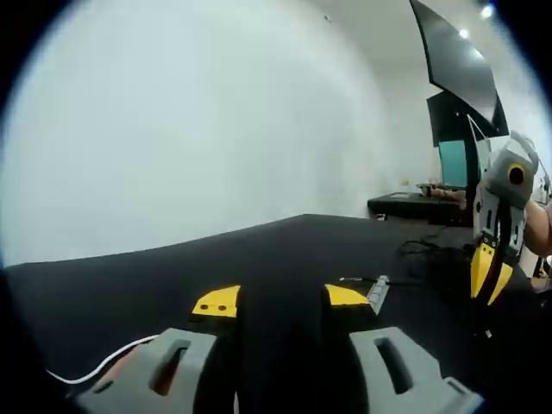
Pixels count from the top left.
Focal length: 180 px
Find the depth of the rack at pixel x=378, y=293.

roughly 0.17 meters

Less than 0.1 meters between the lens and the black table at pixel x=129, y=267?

nope

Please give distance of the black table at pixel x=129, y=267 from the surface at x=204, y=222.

roughly 0.24 meters

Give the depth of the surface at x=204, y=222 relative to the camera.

roughly 0.45 meters

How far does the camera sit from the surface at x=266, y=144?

roughly 0.56 meters

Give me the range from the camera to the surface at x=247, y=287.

roughly 0.21 meters

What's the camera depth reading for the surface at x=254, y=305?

roughly 0.17 meters

